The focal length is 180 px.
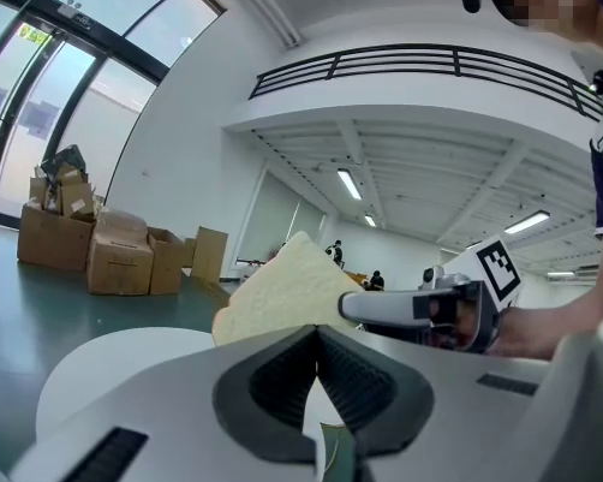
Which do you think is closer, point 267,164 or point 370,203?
point 267,164

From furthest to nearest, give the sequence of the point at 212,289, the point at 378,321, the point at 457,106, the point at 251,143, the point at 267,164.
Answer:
the point at 267,164 → the point at 251,143 → the point at 212,289 → the point at 457,106 → the point at 378,321

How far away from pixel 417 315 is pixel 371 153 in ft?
9.357

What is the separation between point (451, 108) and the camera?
98.9 cm

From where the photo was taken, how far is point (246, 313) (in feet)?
0.534

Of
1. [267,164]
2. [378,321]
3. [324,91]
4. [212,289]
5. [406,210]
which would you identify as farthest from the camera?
[406,210]

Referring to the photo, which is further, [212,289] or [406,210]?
[406,210]

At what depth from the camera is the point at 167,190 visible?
2.189 meters

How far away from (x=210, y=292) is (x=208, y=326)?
3.138 ft

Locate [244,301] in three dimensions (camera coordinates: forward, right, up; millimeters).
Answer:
(166, -55, -58)

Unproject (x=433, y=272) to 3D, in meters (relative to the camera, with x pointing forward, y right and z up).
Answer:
(0.188, 0.159, -0.039)

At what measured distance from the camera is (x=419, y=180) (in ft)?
8.598

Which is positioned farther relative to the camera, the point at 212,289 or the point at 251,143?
the point at 251,143

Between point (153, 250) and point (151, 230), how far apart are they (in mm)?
637

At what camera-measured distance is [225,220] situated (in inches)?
121.94

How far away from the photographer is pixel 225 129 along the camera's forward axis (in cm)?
256.6

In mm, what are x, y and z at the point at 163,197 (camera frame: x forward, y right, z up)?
(2179, -1938, 598)

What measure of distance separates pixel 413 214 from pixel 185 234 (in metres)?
4.934

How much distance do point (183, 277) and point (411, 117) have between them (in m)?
3.389

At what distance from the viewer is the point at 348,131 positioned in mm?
1970

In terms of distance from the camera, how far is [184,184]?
2.358 metres

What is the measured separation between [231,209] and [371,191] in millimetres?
2799

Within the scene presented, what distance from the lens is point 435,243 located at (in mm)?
5173
